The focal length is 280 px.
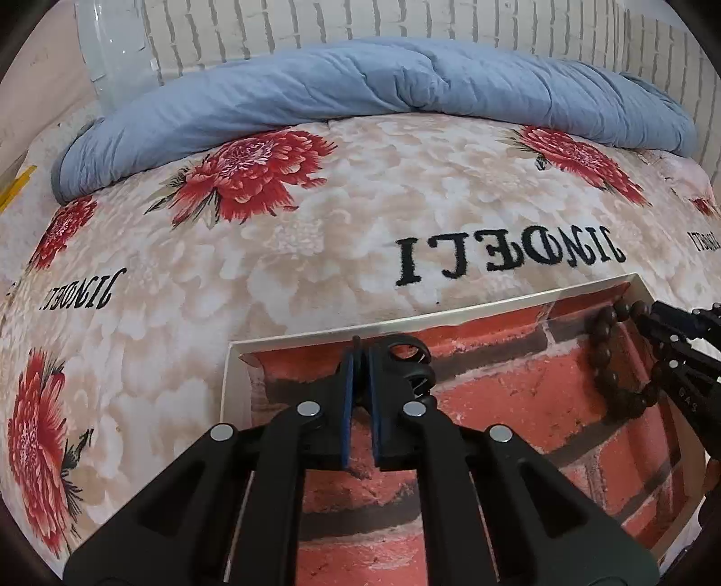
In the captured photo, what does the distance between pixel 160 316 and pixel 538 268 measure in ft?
1.08

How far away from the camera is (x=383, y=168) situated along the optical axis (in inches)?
12.22

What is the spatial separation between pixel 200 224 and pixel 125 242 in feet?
0.47

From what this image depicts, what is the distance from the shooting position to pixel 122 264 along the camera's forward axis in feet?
0.82

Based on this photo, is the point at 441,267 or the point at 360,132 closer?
the point at 441,267

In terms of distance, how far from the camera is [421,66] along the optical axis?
37.6cm

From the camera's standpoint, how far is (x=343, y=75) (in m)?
0.38

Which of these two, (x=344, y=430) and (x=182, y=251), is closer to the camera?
(x=344, y=430)

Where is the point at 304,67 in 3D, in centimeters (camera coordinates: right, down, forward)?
(-9.8, -38.8, 37.2)

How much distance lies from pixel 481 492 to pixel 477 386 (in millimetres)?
104

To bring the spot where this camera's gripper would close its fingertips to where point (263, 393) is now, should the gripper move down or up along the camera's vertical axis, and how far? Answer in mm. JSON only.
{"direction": "down", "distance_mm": 30}

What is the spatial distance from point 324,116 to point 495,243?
37.9 centimetres

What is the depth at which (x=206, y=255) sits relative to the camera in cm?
23.8

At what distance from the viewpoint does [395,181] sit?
0.951 ft

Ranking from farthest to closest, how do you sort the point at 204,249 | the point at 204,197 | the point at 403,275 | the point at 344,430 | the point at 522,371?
the point at 204,197
the point at 204,249
the point at 403,275
the point at 522,371
the point at 344,430

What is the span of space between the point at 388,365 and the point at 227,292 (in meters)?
0.15

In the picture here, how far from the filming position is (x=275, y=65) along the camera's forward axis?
380 mm

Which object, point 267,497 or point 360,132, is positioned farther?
point 360,132

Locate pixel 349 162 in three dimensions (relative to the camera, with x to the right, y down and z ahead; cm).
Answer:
(-1.4, -15.8, 32.8)

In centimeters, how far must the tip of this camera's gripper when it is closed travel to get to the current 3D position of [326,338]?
2.6

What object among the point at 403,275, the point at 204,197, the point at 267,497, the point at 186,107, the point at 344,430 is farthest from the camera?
the point at 186,107

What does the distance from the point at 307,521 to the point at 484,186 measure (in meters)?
0.34

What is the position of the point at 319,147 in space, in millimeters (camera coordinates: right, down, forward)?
(-60, -205, 371)

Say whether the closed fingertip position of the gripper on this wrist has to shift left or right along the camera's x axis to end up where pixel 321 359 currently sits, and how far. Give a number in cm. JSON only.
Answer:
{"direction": "left", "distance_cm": 2.2}

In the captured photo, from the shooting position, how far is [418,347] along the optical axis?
0.434 feet

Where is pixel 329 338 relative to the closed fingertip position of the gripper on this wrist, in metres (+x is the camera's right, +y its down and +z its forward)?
(-0.016, -0.008, 0.016)

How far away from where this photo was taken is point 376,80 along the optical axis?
1.253 ft
